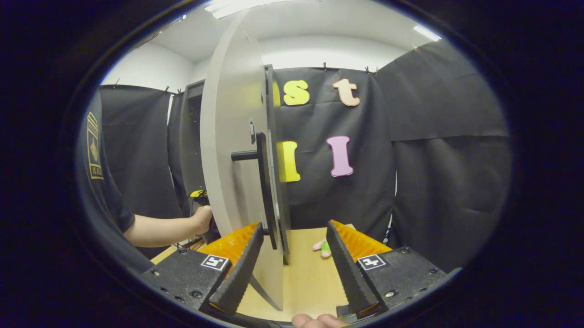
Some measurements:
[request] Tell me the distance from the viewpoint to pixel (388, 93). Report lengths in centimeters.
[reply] approximately 81 cm
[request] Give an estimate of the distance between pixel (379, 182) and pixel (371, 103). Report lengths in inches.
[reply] approximately 28 in
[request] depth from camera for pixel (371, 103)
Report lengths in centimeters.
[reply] approximately 92 cm
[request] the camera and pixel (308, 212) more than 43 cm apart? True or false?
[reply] true
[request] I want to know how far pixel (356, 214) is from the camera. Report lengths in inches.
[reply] approximately 40 in
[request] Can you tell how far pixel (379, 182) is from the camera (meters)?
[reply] approximately 0.97 m
